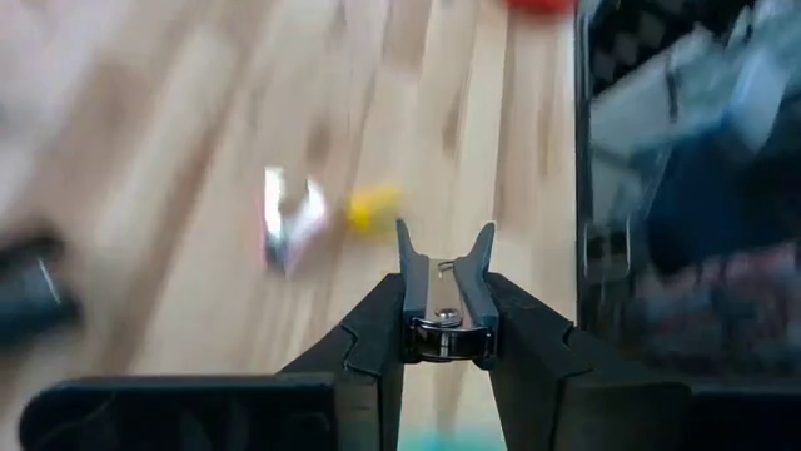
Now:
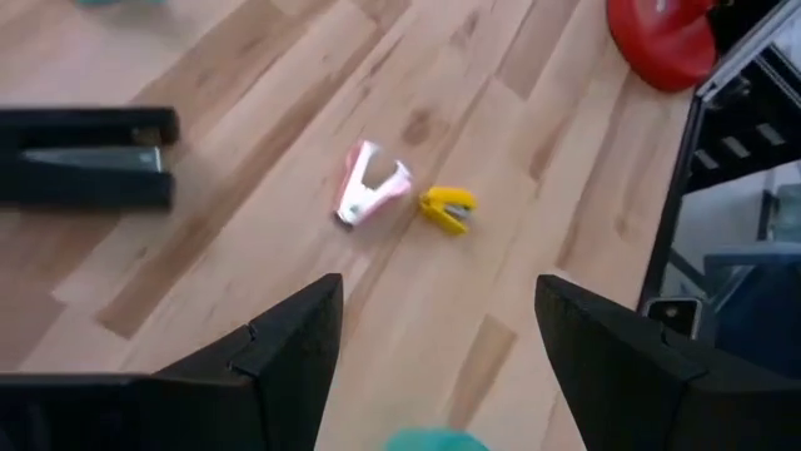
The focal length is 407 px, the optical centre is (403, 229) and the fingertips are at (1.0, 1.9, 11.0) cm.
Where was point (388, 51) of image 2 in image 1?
[264, 73]
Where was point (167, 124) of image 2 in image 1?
[50, 249]
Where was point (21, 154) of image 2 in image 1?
out of view
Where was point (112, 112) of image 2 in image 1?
out of view
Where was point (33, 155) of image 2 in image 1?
out of view
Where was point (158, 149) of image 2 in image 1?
[45, 268]
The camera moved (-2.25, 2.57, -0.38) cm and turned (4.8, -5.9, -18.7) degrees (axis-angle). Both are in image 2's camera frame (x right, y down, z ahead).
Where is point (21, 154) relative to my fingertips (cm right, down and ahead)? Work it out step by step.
Match in image 1: out of view, so can't triangulate
Depth ~ 19.2 cm
Right of the camera ~ -18.3 cm
Down from the camera ~ -3.6 cm
From the fingertips = (right, down, depth) - fingertips = (-18.3, -3.6, 19.2) - (1.0, 1.9, 11.0) = (-19.3, -5.5, 8.2) cm
Is that point where the fingertips would close? no
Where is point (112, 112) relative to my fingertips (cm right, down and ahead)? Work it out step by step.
Match in image 1: out of view, so can't triangulate
Depth ~ 20.7 cm
Right of the camera ~ -15.0 cm
Down from the camera ~ -6.1 cm
From the fingertips = (right, down, depth) - fingertips = (-15.0, -6.1, 20.7) - (1.0, 1.9, 11.0) = (-16.0, -8.0, 9.7) cm
Is that point where the fingertips would close? no
